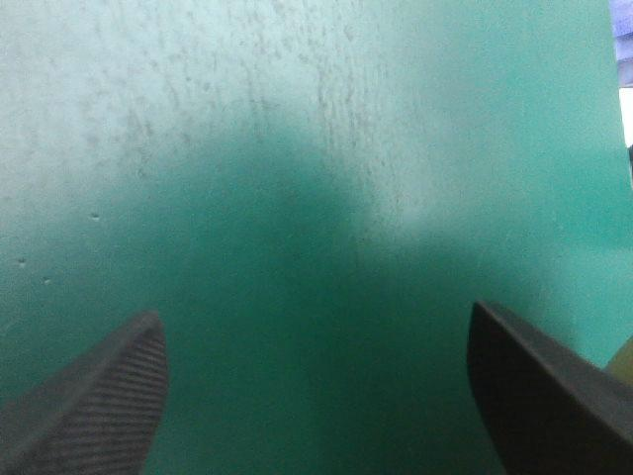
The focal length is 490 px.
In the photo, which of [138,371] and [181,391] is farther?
[181,391]

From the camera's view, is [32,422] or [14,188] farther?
[14,188]

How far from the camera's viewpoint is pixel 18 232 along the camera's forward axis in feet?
0.587

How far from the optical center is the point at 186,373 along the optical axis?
215 mm

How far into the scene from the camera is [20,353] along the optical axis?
0.175 meters

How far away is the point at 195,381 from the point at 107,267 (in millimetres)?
64

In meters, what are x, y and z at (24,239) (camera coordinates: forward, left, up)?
(0.180, 0.105, -0.010)

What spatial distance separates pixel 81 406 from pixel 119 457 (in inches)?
0.81

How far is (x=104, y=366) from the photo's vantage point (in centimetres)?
9.0

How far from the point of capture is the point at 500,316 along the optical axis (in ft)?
0.349

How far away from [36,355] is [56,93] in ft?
0.325

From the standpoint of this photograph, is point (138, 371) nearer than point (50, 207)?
Yes

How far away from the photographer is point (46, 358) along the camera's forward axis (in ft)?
0.590

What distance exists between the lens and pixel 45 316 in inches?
7.13

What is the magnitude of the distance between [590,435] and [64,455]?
77mm

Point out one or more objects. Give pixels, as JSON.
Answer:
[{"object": "teal-green cover", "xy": [298, 148]}]

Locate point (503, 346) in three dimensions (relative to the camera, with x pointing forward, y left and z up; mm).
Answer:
(99, -39, -27)

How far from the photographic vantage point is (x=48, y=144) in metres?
0.189
